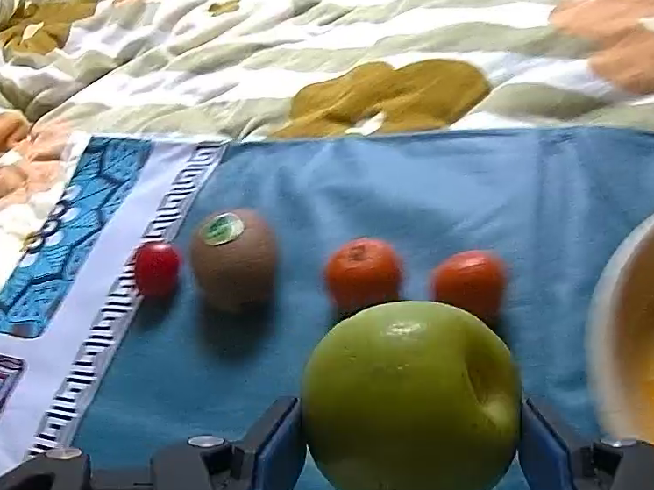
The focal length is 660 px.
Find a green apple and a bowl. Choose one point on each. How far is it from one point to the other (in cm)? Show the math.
Green apple: pixel (412, 407), depth ≈ 12.0 cm
Bowl: pixel (609, 280), depth ≈ 26.9 cm
Difference across the image ≈ 8.7 cm
Depth difference = 26.9 - 12.0 = 14.9 cm
Distance = √(difference across the image² + depth difference²) = √(8.7² + 14.9²) = 17.3 cm
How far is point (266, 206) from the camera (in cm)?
40.4
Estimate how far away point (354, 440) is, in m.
0.12
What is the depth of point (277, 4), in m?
1.05
